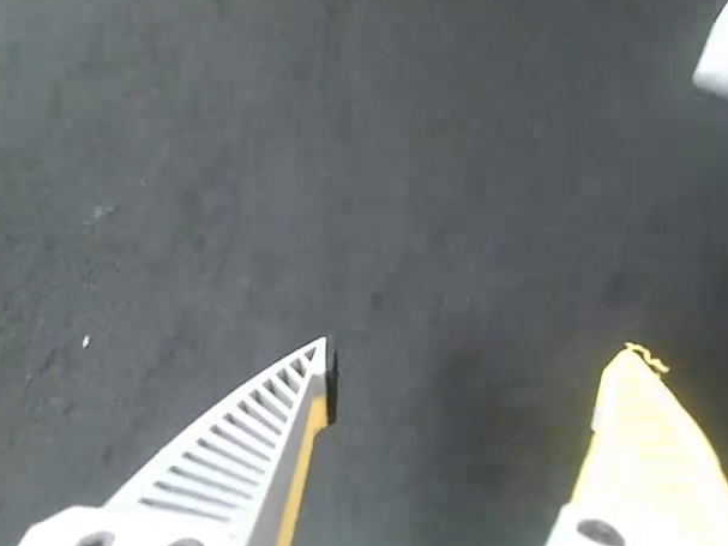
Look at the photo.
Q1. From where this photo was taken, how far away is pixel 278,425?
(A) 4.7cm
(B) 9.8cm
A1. (B) 9.8cm

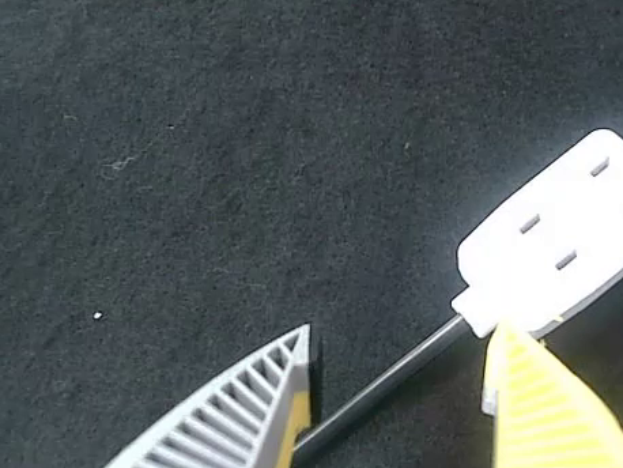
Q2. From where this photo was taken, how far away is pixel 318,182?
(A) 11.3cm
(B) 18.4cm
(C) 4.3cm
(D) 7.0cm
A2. (B) 18.4cm

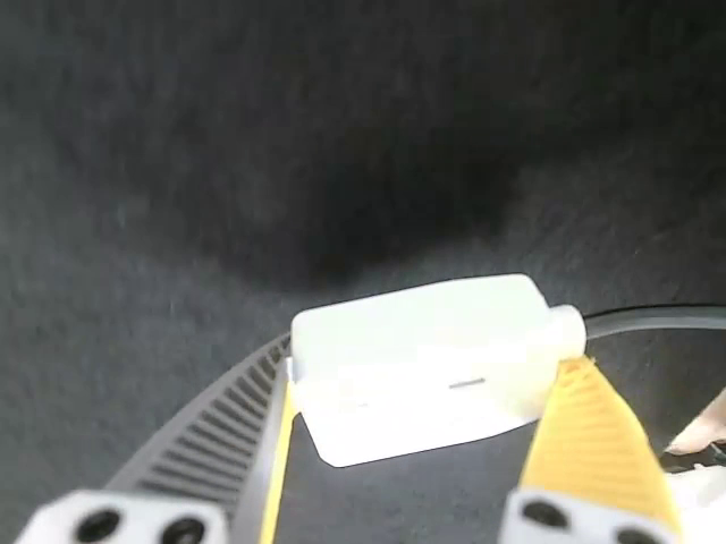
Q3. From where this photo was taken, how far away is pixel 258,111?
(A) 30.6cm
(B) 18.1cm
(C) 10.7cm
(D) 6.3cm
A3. (C) 10.7cm

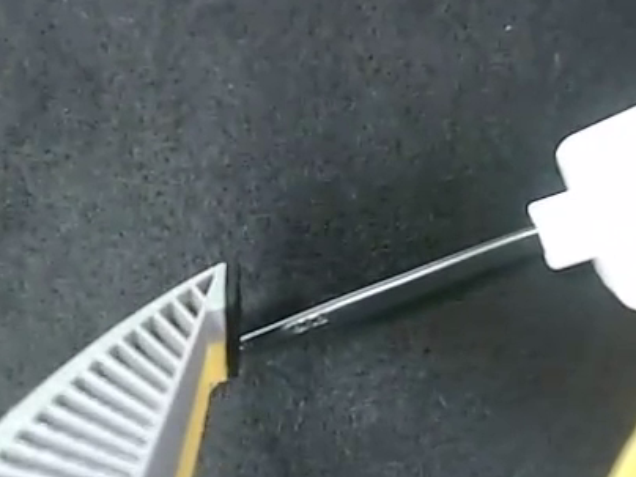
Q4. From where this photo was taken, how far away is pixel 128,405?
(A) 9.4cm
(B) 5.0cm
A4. (A) 9.4cm

